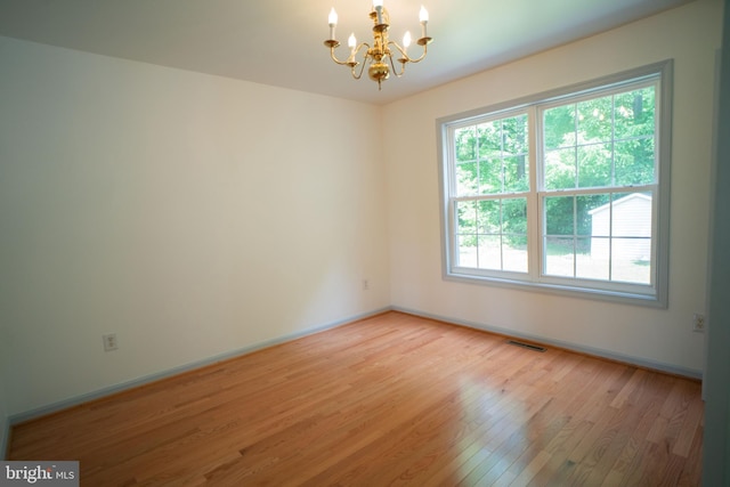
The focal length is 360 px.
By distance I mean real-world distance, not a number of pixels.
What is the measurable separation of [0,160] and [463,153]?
373 centimetres

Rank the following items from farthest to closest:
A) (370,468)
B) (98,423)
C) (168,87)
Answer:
1. (168,87)
2. (98,423)
3. (370,468)

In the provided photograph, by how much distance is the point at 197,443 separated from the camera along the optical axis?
83.3 inches

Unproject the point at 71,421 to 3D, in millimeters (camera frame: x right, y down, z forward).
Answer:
(-1955, 1185, 2416)

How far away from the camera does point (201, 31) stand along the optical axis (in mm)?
2400

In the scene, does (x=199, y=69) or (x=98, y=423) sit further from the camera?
(x=199, y=69)

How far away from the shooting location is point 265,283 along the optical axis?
11.6ft

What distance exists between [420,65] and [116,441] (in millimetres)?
3528

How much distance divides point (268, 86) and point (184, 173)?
1.18m

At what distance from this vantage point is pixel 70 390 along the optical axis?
259 centimetres

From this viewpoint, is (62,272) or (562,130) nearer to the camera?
(62,272)

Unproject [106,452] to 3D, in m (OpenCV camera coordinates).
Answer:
(-1.48, 1.19, 2.07)

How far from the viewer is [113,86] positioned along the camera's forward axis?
2699 mm

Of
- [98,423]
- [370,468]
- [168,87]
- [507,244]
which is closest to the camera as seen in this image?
[370,468]

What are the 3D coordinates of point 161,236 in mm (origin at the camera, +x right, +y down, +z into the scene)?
(-1653, -56, 2947)

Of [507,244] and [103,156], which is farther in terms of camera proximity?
[507,244]

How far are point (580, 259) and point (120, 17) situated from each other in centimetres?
374

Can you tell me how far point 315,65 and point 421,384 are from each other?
271 cm

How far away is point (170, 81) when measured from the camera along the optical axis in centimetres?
295

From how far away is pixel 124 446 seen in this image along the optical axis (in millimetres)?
2119

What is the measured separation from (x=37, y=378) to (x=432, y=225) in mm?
3594

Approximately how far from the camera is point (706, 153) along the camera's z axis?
2.37 meters

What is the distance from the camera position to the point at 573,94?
116 inches
